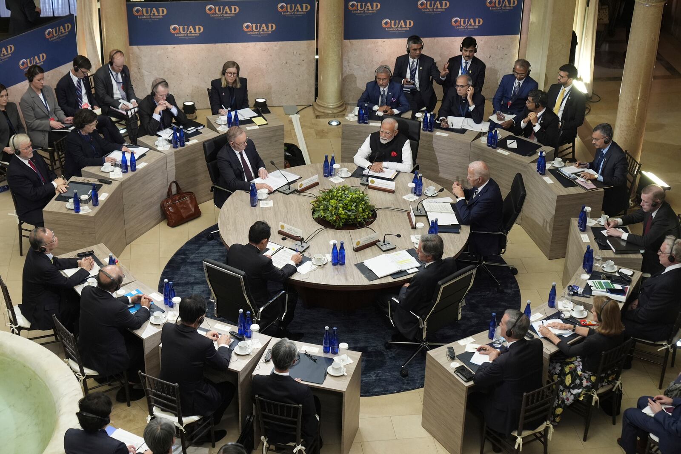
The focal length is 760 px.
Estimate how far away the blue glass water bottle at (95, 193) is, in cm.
818.8
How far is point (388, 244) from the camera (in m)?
7.51
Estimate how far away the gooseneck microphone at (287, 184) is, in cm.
853.1
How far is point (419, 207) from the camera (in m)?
8.12
